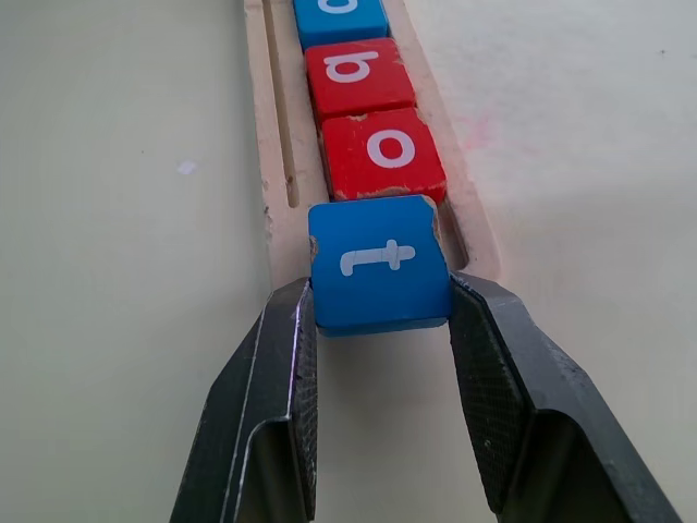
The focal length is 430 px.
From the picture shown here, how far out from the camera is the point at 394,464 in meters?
0.096

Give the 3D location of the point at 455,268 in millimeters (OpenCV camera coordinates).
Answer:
(31, 2, 118)

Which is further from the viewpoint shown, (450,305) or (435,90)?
(435,90)

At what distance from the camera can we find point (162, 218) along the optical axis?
0.423ft

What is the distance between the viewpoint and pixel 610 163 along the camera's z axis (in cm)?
13.6

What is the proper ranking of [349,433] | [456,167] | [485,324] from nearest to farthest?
[485,324]
[349,433]
[456,167]

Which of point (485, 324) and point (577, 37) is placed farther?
point (577, 37)

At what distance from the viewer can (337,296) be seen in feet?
0.304

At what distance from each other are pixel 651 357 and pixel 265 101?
13.5 centimetres

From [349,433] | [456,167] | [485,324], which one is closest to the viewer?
[485,324]

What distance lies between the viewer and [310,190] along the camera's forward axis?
128mm

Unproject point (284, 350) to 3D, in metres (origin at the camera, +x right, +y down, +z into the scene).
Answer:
(-0.009, 0.015, 0.070)

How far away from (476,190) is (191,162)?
0.090 metres

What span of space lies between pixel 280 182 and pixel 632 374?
0.351 ft

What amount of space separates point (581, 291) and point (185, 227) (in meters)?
0.113

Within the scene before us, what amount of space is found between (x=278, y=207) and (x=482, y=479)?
0.283 ft

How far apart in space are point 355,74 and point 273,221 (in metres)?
0.057

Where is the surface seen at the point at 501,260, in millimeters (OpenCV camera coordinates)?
(44, 0, 120)

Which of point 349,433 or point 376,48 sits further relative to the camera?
point 376,48

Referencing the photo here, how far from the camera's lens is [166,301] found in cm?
11.7

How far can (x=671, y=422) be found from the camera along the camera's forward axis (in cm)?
9.9

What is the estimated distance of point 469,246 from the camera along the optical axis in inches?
4.68

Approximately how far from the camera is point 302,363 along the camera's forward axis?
0.234 feet
